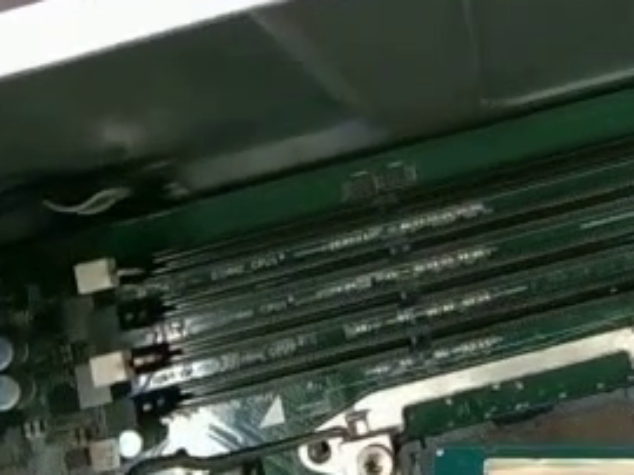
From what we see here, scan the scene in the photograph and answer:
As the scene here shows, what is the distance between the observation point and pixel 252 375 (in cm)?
22.3

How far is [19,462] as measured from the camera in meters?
0.235

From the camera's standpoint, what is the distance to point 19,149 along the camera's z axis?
167mm

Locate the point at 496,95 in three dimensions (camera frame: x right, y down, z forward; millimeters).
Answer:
(39, -31, 196)

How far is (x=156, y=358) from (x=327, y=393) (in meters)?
0.040

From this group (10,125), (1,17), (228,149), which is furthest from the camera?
(228,149)

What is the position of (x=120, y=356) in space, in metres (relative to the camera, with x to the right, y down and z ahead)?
(-0.041, 0.025, 0.210)

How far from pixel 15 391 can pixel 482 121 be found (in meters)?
0.123

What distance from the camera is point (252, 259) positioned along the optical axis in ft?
0.732

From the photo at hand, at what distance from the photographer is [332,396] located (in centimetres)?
22.0

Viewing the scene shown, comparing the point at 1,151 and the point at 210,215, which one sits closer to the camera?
the point at 1,151

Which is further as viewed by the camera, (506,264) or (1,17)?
(506,264)

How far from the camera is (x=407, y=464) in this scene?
212 millimetres

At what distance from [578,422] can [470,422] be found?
0.96 inches

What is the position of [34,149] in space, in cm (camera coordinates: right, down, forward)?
(-4.9, -1.6, 16.9)

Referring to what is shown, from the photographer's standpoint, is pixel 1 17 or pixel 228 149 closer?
pixel 1 17

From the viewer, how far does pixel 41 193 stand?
0.198m

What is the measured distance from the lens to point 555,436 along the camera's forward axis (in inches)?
8.07

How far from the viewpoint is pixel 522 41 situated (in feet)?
0.499

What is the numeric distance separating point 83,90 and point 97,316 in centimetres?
8.3

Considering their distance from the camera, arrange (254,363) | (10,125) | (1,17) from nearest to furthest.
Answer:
1. (1,17)
2. (10,125)
3. (254,363)

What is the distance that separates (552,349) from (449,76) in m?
0.076
